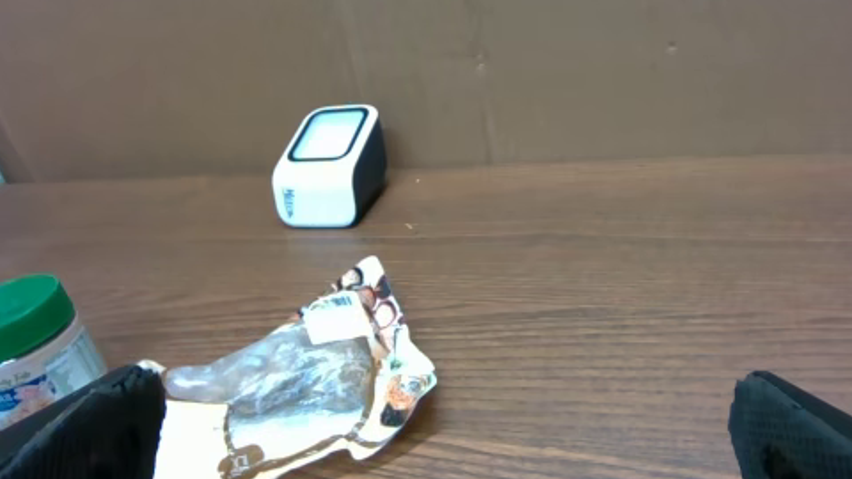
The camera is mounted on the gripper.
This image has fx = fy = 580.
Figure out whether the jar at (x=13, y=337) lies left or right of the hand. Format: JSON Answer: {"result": "left"}
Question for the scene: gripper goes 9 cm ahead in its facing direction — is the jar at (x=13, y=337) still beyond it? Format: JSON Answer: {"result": true}
